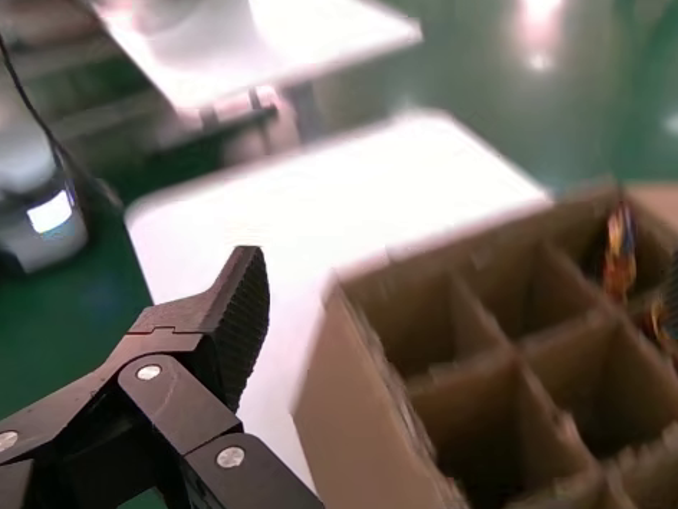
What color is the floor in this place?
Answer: Green
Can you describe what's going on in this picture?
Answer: A black gripper finger with a ridged pad reaches in from the lower left, next to an open cardboard container split into compartments. Behind it are white tabletops and a shiny green floor, all rather blurry. A colorful item sits in one of the compartments at the right.
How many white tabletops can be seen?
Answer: Two
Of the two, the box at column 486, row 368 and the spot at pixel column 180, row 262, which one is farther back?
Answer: spot at pixel column 180, row 262
